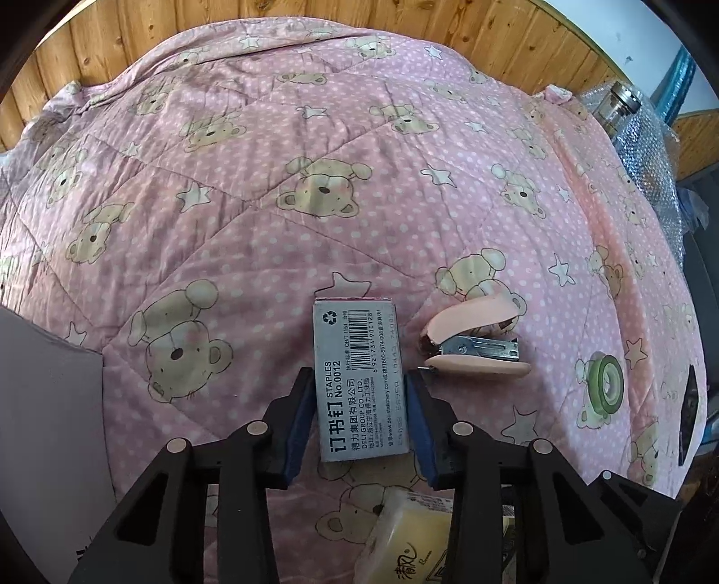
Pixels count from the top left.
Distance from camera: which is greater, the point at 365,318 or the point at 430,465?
point at 365,318

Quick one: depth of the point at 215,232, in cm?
14.4

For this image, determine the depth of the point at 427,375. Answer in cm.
13.4

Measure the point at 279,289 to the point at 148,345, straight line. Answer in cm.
8.0

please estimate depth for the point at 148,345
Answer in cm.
11.3

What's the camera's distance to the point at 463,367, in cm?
11.9

